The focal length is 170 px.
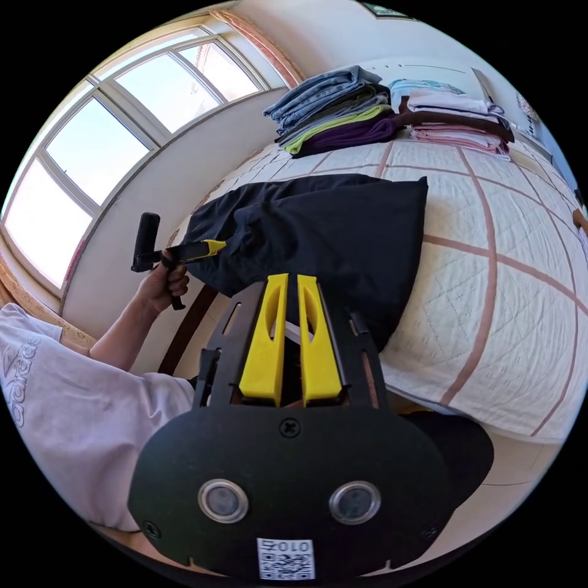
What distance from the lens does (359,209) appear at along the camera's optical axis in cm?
20.4

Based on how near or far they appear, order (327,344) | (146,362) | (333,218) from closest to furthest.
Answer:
1. (327,344)
2. (333,218)
3. (146,362)

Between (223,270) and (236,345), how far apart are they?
31.0cm

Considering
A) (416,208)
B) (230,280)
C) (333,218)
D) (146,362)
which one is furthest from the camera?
(146,362)

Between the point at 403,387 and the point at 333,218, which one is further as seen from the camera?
the point at 333,218

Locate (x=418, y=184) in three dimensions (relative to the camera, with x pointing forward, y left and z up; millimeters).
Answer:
(166, -172, 159)

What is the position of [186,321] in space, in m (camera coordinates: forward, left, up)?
(1.399, 0.981, -0.197)

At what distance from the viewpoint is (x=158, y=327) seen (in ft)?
3.969

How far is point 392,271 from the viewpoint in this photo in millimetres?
165

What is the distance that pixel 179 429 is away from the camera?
40mm

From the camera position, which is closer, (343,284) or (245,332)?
(245,332)

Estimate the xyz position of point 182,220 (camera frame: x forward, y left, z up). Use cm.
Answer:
(97.2, 76.3, 55.0)

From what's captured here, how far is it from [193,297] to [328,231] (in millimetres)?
1507

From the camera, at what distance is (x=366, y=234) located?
0.191m

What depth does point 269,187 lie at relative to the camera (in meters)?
0.357

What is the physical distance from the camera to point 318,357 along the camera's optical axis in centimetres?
7.2

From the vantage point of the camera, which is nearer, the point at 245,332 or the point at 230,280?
the point at 245,332

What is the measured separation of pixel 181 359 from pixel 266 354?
70.21 inches

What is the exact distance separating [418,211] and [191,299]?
162.7cm

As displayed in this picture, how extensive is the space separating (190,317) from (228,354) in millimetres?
1634

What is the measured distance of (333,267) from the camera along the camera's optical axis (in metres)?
0.202

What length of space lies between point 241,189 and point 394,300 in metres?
0.467

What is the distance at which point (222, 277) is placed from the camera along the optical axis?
0.354 metres
